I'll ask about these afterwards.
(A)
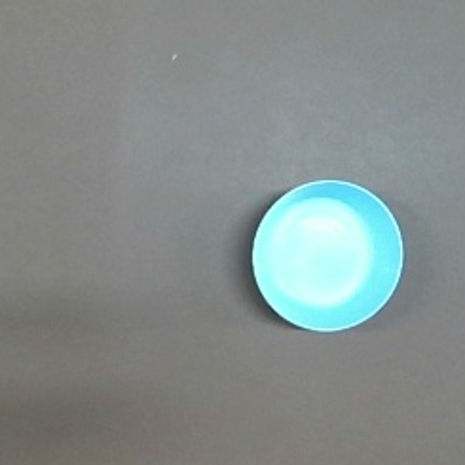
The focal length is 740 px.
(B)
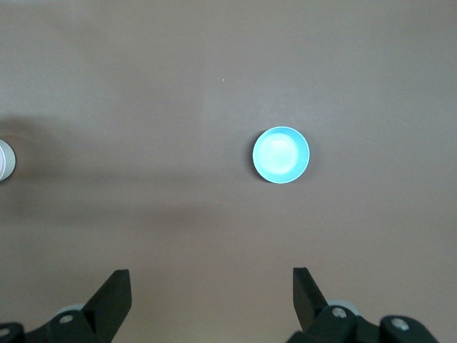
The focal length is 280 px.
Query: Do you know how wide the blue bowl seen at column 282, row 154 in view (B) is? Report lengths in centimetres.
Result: 12.5 cm
